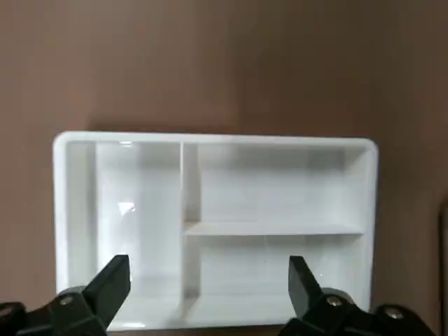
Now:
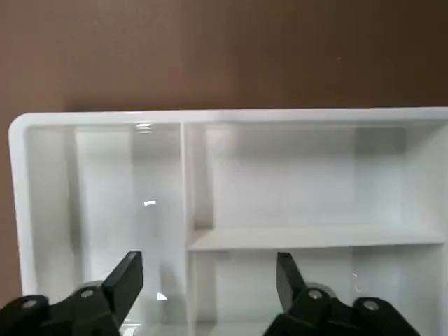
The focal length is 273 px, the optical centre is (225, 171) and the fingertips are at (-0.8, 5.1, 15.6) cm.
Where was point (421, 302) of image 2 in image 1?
[350, 274]
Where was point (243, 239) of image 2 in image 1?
[224, 228]
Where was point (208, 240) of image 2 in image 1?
[197, 229]
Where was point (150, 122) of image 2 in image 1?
[157, 140]
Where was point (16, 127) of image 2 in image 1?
[61, 141]
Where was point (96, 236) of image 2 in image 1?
[108, 225]
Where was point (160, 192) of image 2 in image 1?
[161, 192]
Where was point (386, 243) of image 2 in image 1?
[327, 233]
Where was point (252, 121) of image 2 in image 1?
[234, 144]
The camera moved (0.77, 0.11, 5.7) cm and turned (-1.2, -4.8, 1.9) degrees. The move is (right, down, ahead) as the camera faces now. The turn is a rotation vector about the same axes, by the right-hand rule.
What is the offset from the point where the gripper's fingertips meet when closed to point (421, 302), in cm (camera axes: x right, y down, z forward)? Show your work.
In image 1: (350, 274)
Lens distortion: small
Corrected for the turn = (350, 274) rotated by (1.2, 4.8, -1.9) degrees = (381, 267)
Disparity in x = 381 - 421 = -40 px
Pixels from centre = 381 - 225 = 156 px
Depth = (focal length * move right - pixels from centre * move ahead) / disparity = (273 * 0.77 - 156 * 5.7) / (-40) = (210.21 - 889.2) / (-40) = -678.99 / (-40) = 17.0 cm
Right of the camera ≈ 12.4 cm
Down from the camera ≈ 8.3 cm
From the fingertips = (right, down, depth) - fingertips = (12.4, 8.3, 17.0) - (-0.8, 5.1, 15.6) = (13.2, 3.2, 1.4) cm
Would closing now pinch that exact spot? no
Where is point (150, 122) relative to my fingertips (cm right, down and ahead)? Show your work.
In image 1: (157, 140)
Lens distortion: small
Corrected for the turn = (157, 140) rotated by (1.2, 4.8, -1.9) degrees = (180, 137)
Disparity in x = 180 - 150 = 30 px
Pixels from centre = 180 - 225 = -45 px
Depth = (focal length * move right - pixels from centre * move ahead) / disparity = (273 * 0.77 - (-45) * 5.7) / 30 = (210.21 - (-256.5)) / 30 = 466.71 / 30 = 15.6 cm
Right of the camera = (x - centre x) * depth / focal length = (150 - 225) * 15.6 / 273 = -4.3 cm
Down from the camera = (y - centre y) * depth / focal length = (122 - 171) * 15.6 / 273 = -2.8 cm
From the fingertips = (right, down, depth) - fingertips = (-4.3, -2.8, 15.6) - (-0.8, 5.1, 15.6) = (-3.5, -7.9, 0.0) cm
Would closing now pinch that exact spot? no
